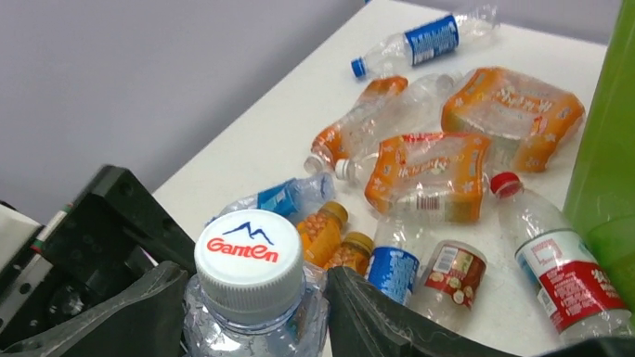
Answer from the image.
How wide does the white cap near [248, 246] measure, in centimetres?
The white cap near [248, 246] is approximately 2.9 cm in width.
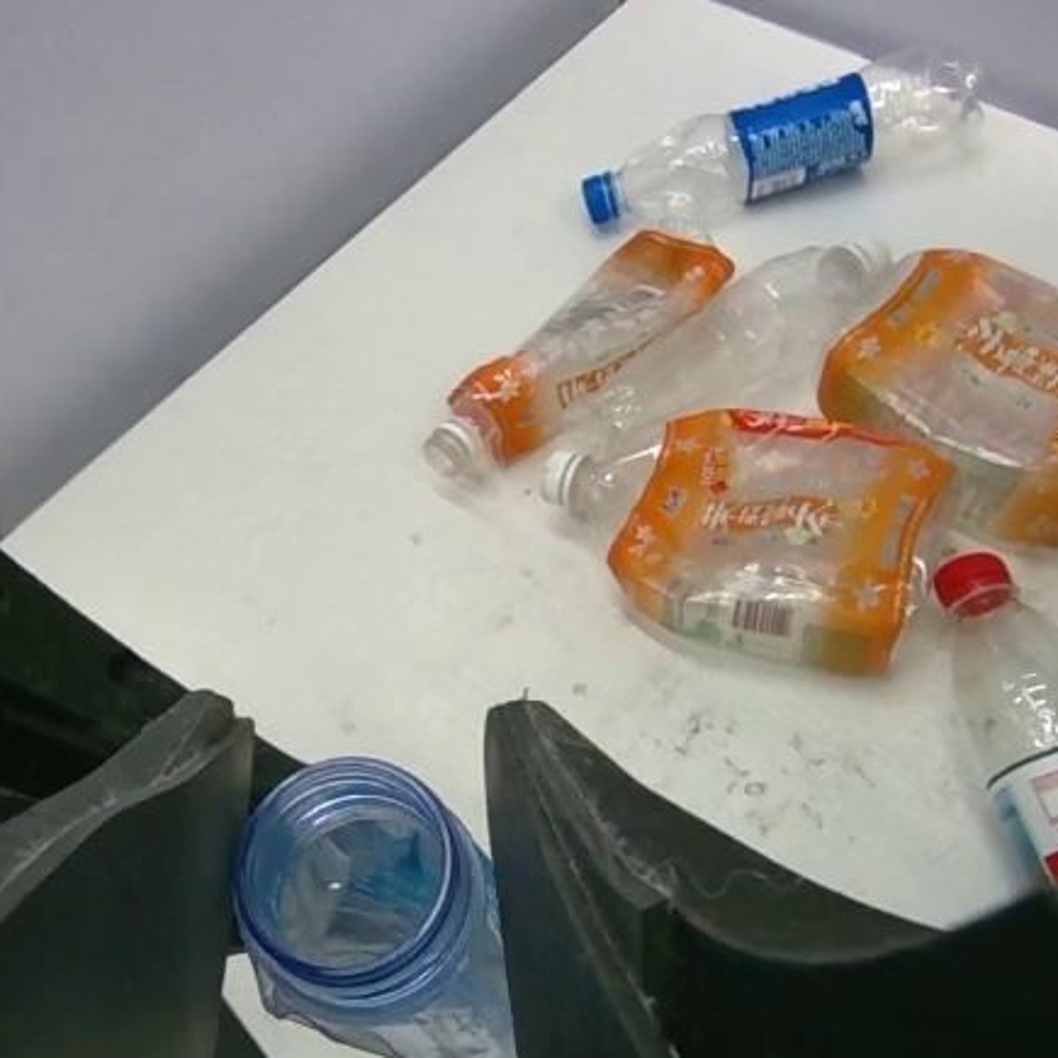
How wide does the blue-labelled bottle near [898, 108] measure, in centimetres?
The blue-labelled bottle near [898, 108] is approximately 5.2 cm in width.
